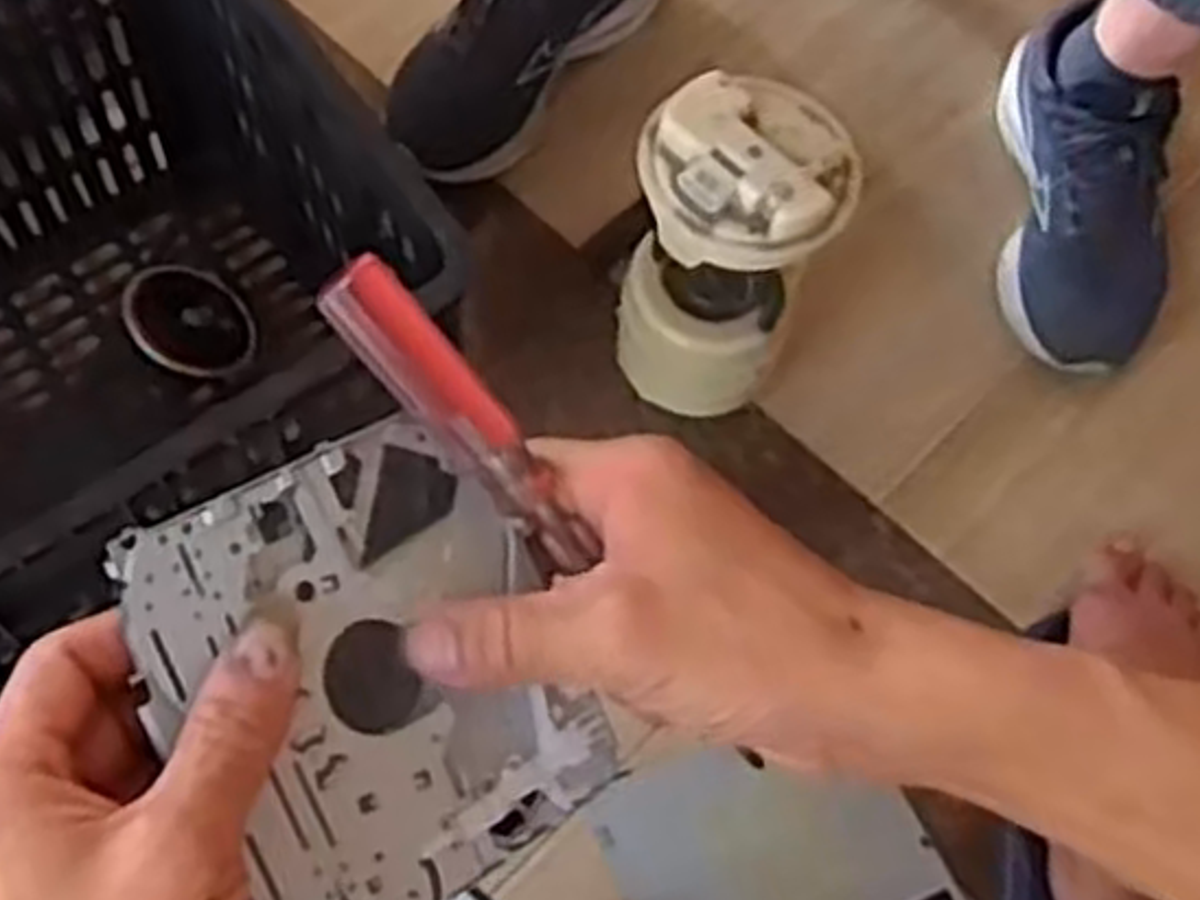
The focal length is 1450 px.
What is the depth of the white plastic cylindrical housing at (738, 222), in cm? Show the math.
Endpoints: (798, 89), (633, 393)
Real span ~ 20.8 cm
Span in pixels = sqrt((798 - 633)**2 + (393 - 89)**2) = 346 px
Distance = focal length * real span / span in pixels = 1450 * 20.8 / 346 = 87.2 cm
